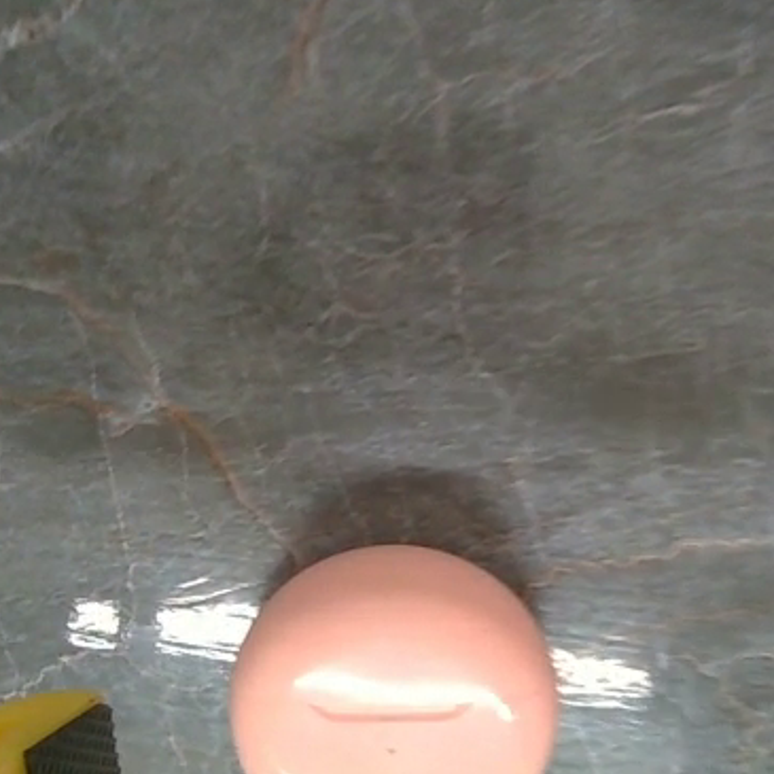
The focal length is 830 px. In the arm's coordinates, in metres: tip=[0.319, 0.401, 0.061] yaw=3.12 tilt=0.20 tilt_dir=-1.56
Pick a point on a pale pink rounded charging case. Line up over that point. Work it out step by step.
Pale pink rounded charging case: at (393, 681)
Spot straight below the gripper: (455, 622)
Offset right in the image ≈ -0.009 m
Offset up in the image ≈ -0.007 m
Image right, in the arm's axes = (cos(yaw), sin(yaw)) = (cos(3.12), sin(3.12)) = (-1.000, 0.022)
Image up, in the arm's axes = (-sin(yaw), cos(yaw)) = (-0.022, -1.000)
Move = offset right × image right + offset up × image up = -0.009 × (-1.000, 0.022) + (-0.007) × (-0.022, -1.000) = (0.009, 0.007) m
Goal = tip + move = (0.319, 0.401) + (0.009, 0.007) = (0.328, 0.408) m
Length of the move = √(0.009² + 0.007²) = 0.011 m
Lined up already (within 0.02 m)? 0.011 < 0.02, so yes
